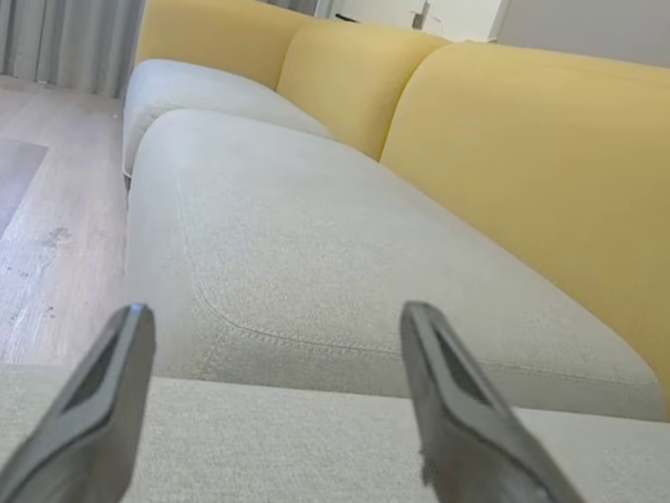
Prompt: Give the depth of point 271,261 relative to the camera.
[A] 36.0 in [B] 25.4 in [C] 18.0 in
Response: [B] 25.4 in

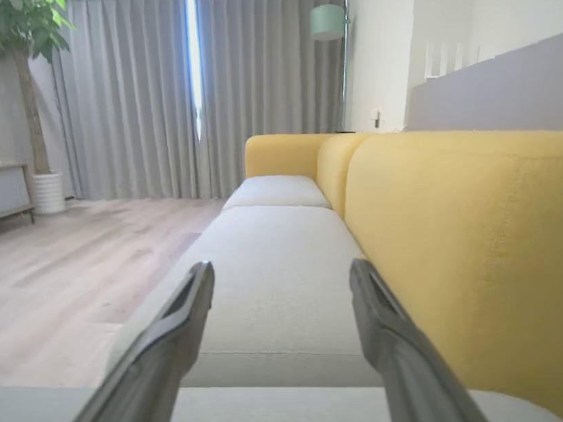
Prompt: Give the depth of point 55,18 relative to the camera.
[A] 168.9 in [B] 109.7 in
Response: [B] 109.7 in

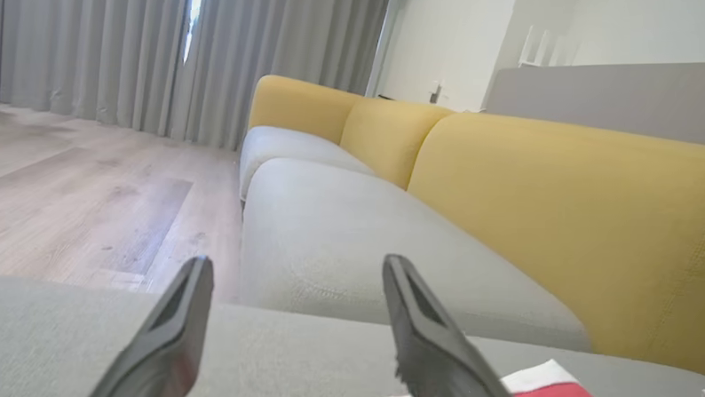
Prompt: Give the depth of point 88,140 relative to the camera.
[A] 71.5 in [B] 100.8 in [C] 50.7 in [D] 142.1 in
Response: [B] 100.8 in

